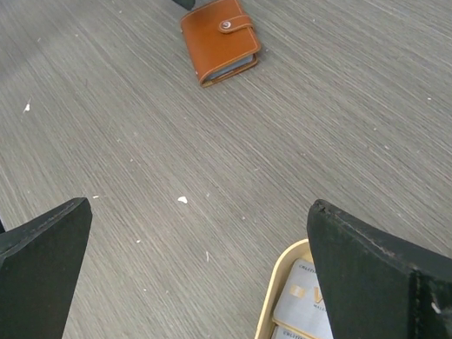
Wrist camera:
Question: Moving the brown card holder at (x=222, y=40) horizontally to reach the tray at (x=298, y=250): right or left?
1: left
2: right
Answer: 2

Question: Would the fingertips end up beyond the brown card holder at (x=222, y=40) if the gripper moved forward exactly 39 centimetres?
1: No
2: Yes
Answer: 2

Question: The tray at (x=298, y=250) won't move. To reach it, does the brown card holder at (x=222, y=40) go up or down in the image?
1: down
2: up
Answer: 1

